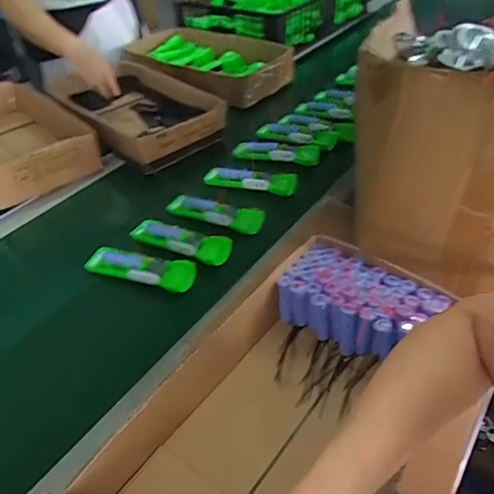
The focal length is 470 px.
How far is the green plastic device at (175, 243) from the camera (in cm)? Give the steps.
Endpoints: (131, 231), (230, 254)
Real span ≈ 15.5 cm
Span in the image = √((230 - 131)² + (254 - 231)²) = 102 px
Depth = focal length · real span / span in the image = 470 · 15.5 / 102 = 71.4 cm
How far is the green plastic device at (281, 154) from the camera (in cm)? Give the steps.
Endpoints: (233, 149), (319, 156)
Real span ≈ 16.3 cm
Span in the image = √((319 - 233)² + (156 - 149)²) = 86 px
Depth = focal length · real span / span in the image = 470 · 16.3 / 86 = 89.1 cm
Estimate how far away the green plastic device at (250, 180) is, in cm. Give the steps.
Endpoints: (204, 176), (296, 186)
Real span ≈ 16.3 cm
Span in the image = √((296 - 204)² + (186 - 176)²) = 93 px
Depth = focal length · real span / span in the image = 470 · 16.3 / 93 = 82.4 cm
